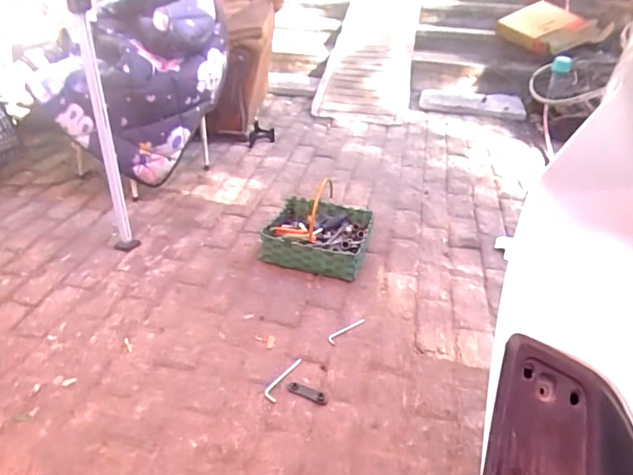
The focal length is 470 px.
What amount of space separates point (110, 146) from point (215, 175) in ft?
1.989

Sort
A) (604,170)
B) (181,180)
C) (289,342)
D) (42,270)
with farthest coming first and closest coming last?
(181,180)
(42,270)
(289,342)
(604,170)

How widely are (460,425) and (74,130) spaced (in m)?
1.540

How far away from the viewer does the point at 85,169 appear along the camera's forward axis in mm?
2012

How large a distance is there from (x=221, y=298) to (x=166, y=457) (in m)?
0.483

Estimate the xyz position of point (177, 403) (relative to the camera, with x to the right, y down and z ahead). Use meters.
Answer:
(-0.310, 0.372, 1.043)

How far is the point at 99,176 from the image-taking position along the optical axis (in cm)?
195.7

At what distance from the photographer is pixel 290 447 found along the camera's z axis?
98.1cm

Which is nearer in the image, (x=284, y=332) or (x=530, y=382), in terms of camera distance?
(x=530, y=382)

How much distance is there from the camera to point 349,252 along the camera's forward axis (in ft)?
4.627

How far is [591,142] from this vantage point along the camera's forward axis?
35.8 centimetres

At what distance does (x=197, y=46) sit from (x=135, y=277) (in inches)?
32.61

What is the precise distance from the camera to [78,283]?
4.543 feet

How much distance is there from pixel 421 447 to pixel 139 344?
0.728 meters

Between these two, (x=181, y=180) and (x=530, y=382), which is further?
(x=181, y=180)

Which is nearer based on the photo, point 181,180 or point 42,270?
point 42,270

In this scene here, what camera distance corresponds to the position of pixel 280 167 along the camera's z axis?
2.134m

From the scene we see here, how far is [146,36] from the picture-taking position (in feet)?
5.625

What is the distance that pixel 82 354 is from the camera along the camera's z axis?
1161 mm

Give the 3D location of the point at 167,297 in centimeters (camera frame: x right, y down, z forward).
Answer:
(-43.6, 17.7, 136.7)

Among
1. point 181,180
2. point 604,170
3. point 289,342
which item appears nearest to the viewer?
point 604,170

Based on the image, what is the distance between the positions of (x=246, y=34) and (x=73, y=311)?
4.682 ft

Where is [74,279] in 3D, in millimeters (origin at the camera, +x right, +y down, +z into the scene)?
(-720, 125, 1387)
